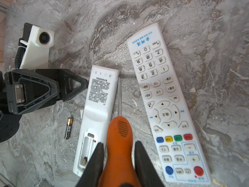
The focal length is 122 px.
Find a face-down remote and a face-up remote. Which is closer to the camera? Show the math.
Face-down remote: pixel (98, 104), depth ≈ 20.3 cm
Face-up remote: pixel (162, 94), depth ≈ 15.1 cm
Comparison: 15.1 < 20.3
Closer: face-up remote
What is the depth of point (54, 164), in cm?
29.2
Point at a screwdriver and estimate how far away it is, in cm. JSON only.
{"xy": [119, 126], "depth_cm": 10.3}
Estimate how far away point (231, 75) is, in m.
0.133
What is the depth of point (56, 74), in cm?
25.2
